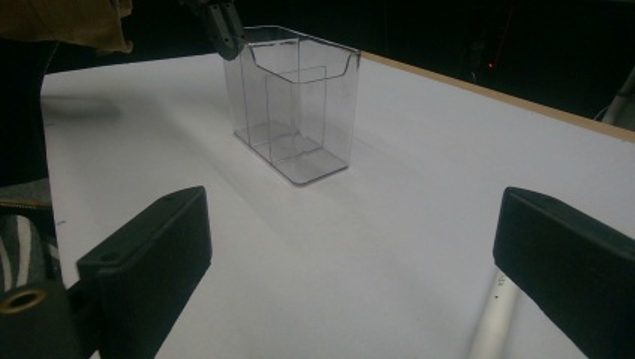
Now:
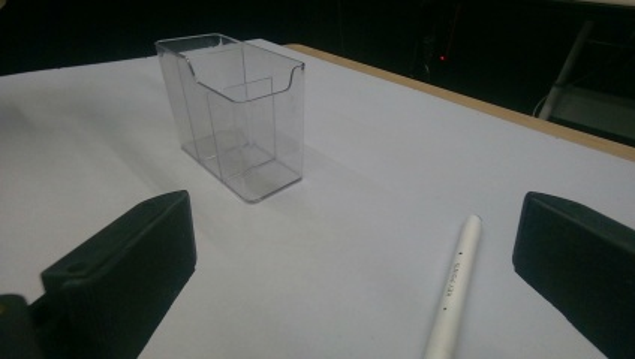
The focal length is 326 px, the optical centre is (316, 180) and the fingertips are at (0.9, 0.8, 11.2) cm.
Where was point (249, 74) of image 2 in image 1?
[303, 62]
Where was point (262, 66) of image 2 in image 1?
[317, 56]
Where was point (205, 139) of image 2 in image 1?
[258, 127]
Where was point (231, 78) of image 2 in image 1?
[287, 65]
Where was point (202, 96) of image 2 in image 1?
[261, 80]
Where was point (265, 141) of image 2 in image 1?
[315, 130]
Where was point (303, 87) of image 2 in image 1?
[357, 74]
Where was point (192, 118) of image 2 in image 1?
[248, 104]
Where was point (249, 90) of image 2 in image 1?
[304, 75]
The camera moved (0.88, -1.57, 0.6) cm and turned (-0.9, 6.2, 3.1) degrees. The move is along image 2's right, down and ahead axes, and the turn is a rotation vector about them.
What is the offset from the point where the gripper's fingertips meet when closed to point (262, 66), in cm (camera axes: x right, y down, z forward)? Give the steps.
Match in image 1: (317, 56)
Lens distortion: small
Corrected for the turn = (317, 56) rotated by (0.9, -6.2, -3.1) degrees = (275, 50)
Parallax in y = 50 - 66 = -16 px
Pixels from centre = 50 - 180 = -130 px
Depth = (focal length * move down - pixels from centre * move ahead) / parallax = (326 * (-1.57) - (-130) * 0.6) / (-16) = (-511.82 - (-78)) / (-16) = -433.82 / (-16) = 27.1 cm
Right of the camera = (x - centre x) * depth / focal length = (262 - 316) * 27.1 / 326 = -4.5 cm
Down from the camera = (y - centre y) * depth / focal length = (66 - 180) * 27.1 / 326 = -9.5 cm
Offset = (right, down, depth) - fingertips = (-4.5, -9.5, 27.1) - (0.9, 0.8, 11.2) = (-5.4, -10.3, 15.9) cm
Between the fingers? no
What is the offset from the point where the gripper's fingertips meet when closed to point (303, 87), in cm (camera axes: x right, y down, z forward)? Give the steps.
Match in image 1: (357, 74)
Lens distortion: small
Corrected for the turn = (357, 74) rotated by (0.9, -6.2, -3.1) degrees = (316, 68)
Parallax in y = 68 - 87 = -19 px
Pixels from centre = 68 - 180 = -112 px
Depth = (focal length * move down - pixels from centre * move ahead) / parallax = (326 * (-1.57) - (-112) * 0.6) / (-19) = (-511.82 - (-67.2)) / (-19) = -444.62 / (-19) = 23.4 cm
Right of the camera = (x - centre x) * depth / focal length = (303 - 316) * 23.4 / 326 = -0.9 cm
Down from the camera = (y - centre y) * depth / focal length = (87 - 180) * 23.4 / 326 = -6.7 cm
Offset = (right, down, depth) - fingertips = (-0.9, -6.7, 23.4) - (0.9, 0.8, 11.2) = (-1.8, -7.5, 12.2) cm
Between the fingers? no
